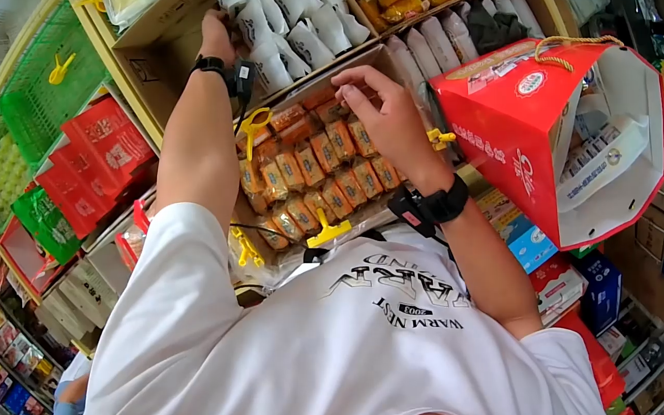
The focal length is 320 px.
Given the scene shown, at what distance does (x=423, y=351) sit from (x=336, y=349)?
7.2 centimetres

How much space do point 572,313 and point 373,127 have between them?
1.53 metres

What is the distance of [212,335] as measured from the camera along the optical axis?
203 mm

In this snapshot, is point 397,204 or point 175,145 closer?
point 175,145

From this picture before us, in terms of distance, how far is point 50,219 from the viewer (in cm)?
53.9

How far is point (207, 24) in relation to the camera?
1.411 feet

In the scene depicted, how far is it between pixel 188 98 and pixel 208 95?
2.5 centimetres

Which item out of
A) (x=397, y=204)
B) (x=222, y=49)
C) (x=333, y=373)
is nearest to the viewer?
(x=333, y=373)

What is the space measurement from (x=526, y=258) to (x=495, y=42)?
0.96 m

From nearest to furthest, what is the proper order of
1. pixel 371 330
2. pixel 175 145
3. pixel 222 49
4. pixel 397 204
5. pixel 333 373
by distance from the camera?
pixel 333 373 → pixel 371 330 → pixel 175 145 → pixel 397 204 → pixel 222 49

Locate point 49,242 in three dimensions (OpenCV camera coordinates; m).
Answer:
(-0.644, 0.077, 0.510)

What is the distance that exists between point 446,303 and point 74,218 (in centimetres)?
70.8

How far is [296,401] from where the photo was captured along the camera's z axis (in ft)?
0.57

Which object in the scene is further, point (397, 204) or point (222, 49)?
point (222, 49)

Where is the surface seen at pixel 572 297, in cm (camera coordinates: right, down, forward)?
(110.3, 39.2, 109.3)

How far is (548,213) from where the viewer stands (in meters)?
0.30

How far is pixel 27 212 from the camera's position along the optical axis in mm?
485

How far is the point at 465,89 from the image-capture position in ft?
1.40

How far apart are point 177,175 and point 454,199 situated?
28.5 cm

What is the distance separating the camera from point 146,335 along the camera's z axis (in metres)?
0.17

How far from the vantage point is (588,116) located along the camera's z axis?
0.32 m

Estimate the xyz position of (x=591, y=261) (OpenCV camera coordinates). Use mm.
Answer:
(1256, 240, 1127)

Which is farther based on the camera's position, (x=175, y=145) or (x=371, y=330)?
(x=175, y=145)
